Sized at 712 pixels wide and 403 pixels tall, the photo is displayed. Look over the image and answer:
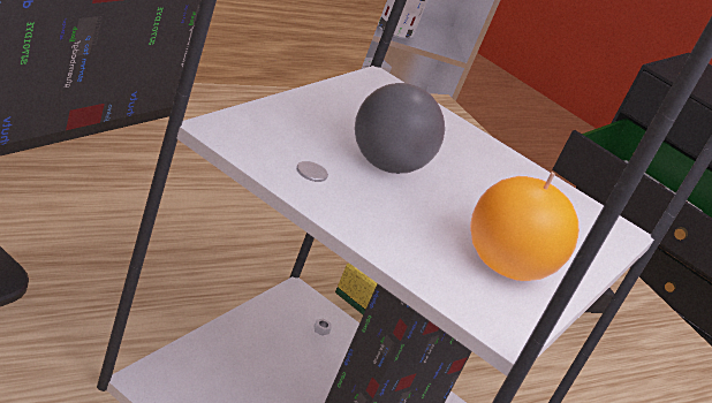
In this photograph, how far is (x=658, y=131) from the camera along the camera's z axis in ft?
1.359

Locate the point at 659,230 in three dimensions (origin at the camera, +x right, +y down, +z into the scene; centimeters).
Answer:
(20.7, 2.0, 66.1)

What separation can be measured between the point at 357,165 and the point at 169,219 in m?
0.324

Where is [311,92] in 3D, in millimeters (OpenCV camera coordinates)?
(-31, -76, 676)

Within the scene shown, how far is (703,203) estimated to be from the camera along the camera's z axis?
2.348 meters

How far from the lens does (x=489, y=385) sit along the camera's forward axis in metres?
0.839

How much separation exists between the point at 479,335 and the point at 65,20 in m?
0.409

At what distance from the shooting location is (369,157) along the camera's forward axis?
23.55 inches

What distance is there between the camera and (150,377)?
70.0 cm

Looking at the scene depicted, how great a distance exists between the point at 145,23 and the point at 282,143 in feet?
0.820

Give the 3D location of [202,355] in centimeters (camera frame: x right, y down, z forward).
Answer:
(-11.7, 11.7, 73.7)

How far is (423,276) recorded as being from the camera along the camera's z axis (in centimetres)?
53.0

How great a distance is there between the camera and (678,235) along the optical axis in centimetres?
205.4

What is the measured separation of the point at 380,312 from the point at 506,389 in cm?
13.6

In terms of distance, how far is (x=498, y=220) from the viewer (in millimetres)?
530

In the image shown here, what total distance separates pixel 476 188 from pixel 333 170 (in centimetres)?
10.4

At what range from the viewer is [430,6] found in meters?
2.235
